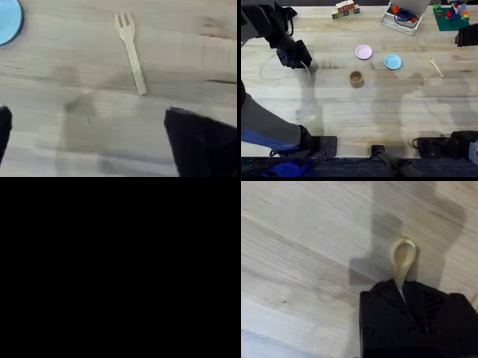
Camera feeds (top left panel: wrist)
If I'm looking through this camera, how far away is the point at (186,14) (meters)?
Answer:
0.474 meters
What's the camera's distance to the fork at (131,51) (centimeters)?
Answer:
46.2 centimeters
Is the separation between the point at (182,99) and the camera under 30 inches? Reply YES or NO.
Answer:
YES
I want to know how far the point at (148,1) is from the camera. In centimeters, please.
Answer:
46.9 centimeters
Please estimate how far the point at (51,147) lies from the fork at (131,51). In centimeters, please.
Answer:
17.1 centimeters
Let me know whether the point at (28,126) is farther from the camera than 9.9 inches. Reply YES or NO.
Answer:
YES
